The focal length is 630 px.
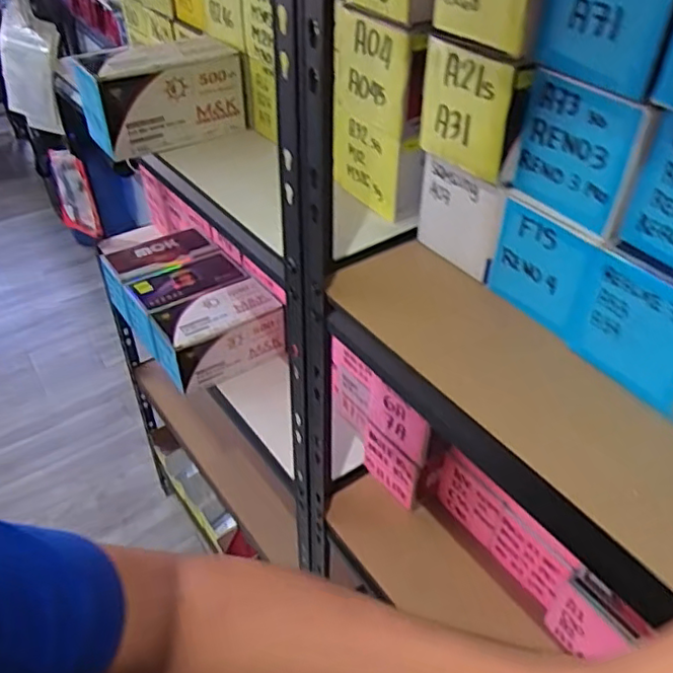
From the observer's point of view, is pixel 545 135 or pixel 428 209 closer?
pixel 545 135

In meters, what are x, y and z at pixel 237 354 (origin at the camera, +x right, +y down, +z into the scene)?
(-0.147, 0.026, 0.928)

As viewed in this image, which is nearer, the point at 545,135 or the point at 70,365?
the point at 545,135

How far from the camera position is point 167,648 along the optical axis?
342mm

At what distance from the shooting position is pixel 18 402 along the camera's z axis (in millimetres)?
1894

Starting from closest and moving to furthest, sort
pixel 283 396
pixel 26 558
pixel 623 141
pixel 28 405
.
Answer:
pixel 26 558, pixel 623 141, pixel 283 396, pixel 28 405

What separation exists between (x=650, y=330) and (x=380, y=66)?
321mm

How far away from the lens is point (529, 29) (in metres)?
0.43

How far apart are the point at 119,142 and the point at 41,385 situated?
4.757 ft

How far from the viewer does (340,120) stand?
2.080 feet

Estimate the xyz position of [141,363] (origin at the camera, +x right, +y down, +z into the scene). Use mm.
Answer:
(-437, 60, 1402)

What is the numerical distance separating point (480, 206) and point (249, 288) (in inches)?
19.76

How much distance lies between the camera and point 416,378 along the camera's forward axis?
0.50 m

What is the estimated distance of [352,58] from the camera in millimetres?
584

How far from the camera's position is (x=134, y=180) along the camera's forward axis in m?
2.15

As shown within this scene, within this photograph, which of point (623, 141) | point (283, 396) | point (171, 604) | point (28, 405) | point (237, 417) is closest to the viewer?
point (171, 604)

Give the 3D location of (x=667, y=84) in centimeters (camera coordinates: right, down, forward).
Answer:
(19.8, -15.1, 37.4)

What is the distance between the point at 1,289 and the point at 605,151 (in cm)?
221.3

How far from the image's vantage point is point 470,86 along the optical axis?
481 millimetres

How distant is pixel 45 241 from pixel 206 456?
137.5cm

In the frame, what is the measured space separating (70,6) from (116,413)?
1.14 metres

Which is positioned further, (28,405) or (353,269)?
(28,405)

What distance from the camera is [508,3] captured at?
437mm
